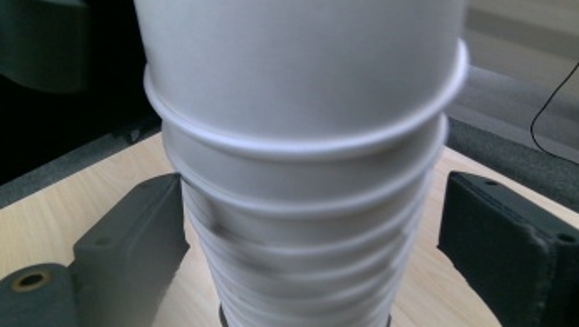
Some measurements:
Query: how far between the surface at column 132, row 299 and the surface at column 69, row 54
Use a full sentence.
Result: The distance from the surface at column 132, row 299 to the surface at column 69, row 54 is 1.9 inches.
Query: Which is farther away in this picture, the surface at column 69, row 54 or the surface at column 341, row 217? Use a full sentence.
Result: Out of the surface at column 69, row 54 and the surface at column 341, row 217, the one further from the camera is the surface at column 341, row 217.
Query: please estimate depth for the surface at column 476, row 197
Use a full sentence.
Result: The photo places the surface at column 476, row 197 at a depth of 3.4 inches.
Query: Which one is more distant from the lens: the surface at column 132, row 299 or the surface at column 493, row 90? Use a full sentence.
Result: Between the surface at column 132, row 299 and the surface at column 493, row 90, the more distant from the lens is the surface at column 493, row 90.
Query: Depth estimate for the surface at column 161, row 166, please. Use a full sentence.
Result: The distance between the lens and the surface at column 161, row 166 is 19.9 inches.
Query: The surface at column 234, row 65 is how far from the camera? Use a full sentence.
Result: Seen from the camera, the surface at column 234, row 65 lies at a depth of 2.8 inches.
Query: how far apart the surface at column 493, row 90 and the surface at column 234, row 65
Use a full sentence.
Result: From the surface at column 493, row 90 to the surface at column 234, row 65 it is 71.9 inches.
